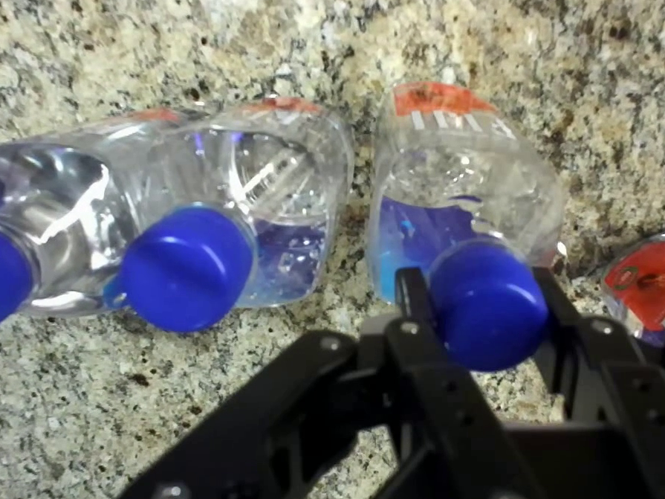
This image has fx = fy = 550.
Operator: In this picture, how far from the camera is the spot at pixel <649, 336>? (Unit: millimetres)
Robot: 243
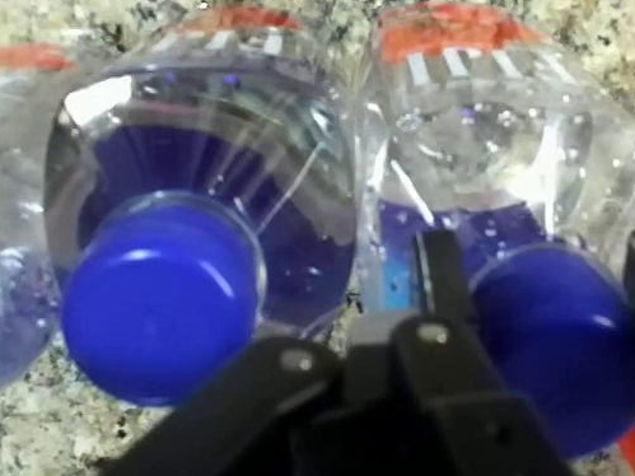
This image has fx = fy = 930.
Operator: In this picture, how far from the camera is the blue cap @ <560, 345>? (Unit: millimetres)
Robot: 144
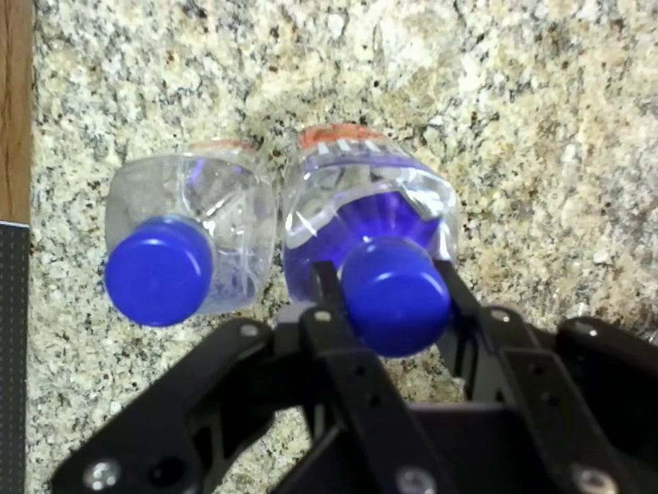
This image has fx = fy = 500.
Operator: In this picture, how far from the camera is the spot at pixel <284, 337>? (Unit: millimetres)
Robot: 126
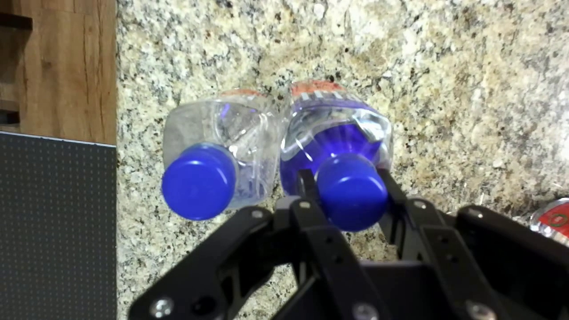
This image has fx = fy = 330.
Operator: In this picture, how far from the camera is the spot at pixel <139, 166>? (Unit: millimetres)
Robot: 320
